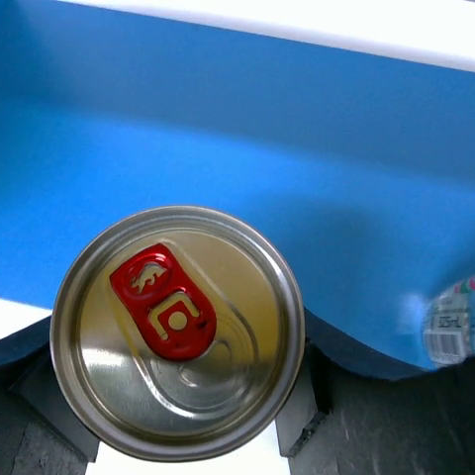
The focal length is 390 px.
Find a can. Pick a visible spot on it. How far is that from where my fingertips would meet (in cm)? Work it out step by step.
Where the fingertips would meet: pixel (194, 283), depth ≈ 14.9 cm
Can: pixel (178, 324), depth ≈ 8.3 cm
Ahead = object depth − fingertip depth = 8.3 − 14.9 = -6.6 cm
Right of the fingertips ≈ -0.1 cm
Down from the fingertips ≈ 0.1 cm
Distance = √(ahead² + right² + down²) = √((-6.6)² + (-0.1)² + 0.1²) = 6.6 cm
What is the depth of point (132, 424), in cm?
8.0
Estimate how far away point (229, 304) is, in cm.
8.6
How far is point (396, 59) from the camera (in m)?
0.244
